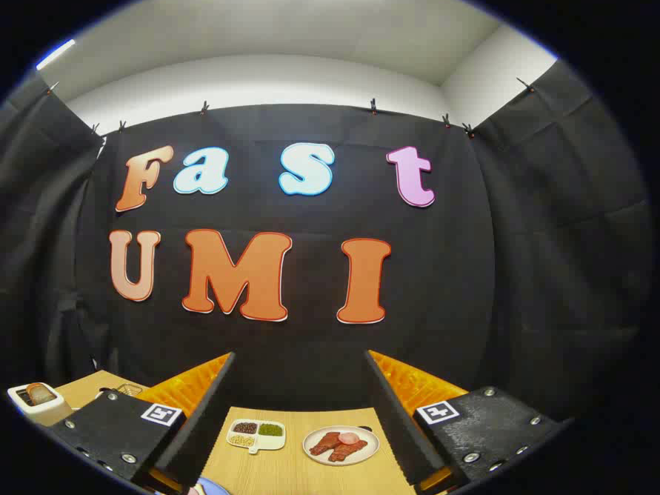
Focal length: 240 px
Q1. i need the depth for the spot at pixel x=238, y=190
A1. 0.81 m

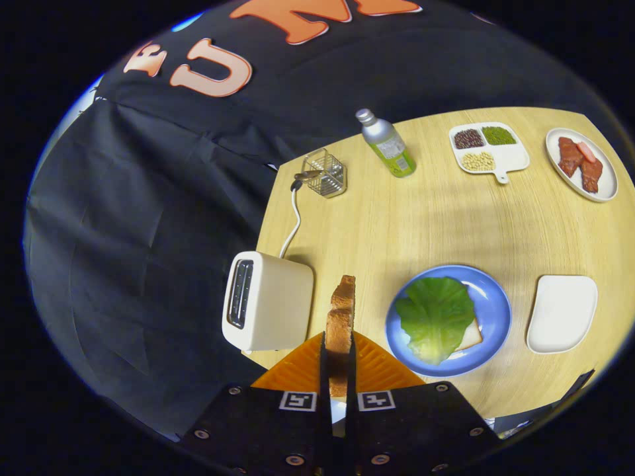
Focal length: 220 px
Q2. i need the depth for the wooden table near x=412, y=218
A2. 0.40 m

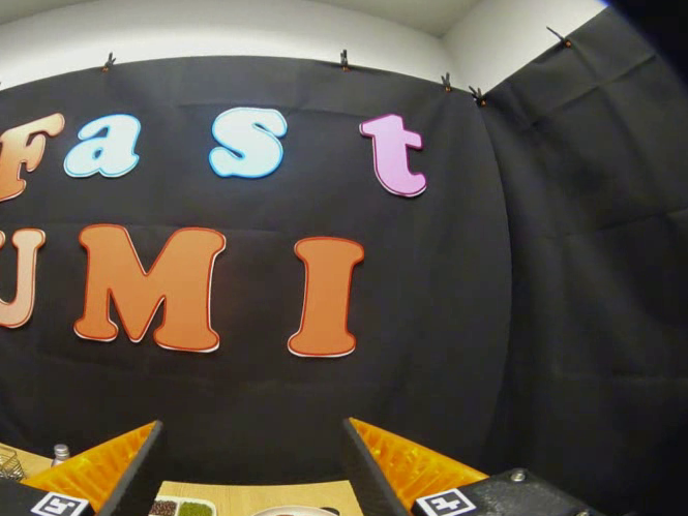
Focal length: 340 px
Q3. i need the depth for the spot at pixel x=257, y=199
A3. 0.78 m

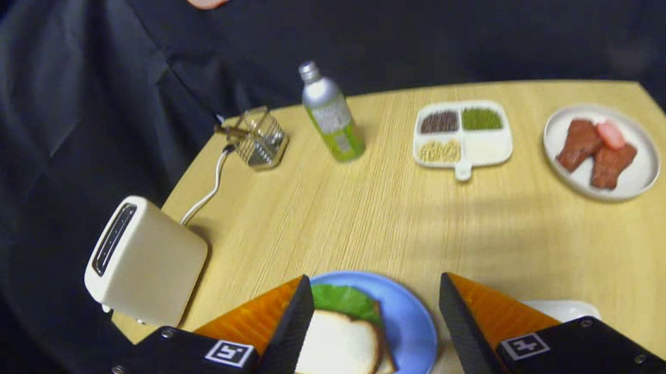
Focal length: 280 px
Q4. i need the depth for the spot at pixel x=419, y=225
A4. 0.36 m

